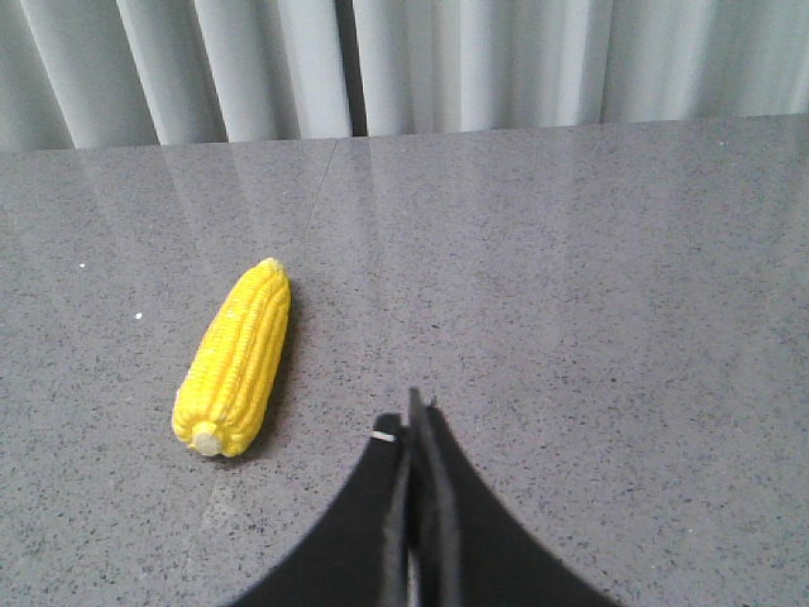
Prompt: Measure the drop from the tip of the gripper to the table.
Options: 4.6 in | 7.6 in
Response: 7.6 in

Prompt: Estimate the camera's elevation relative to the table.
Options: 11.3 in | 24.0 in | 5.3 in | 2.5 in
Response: 11.3 in

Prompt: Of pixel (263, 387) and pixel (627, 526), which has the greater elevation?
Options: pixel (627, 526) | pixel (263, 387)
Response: pixel (263, 387)

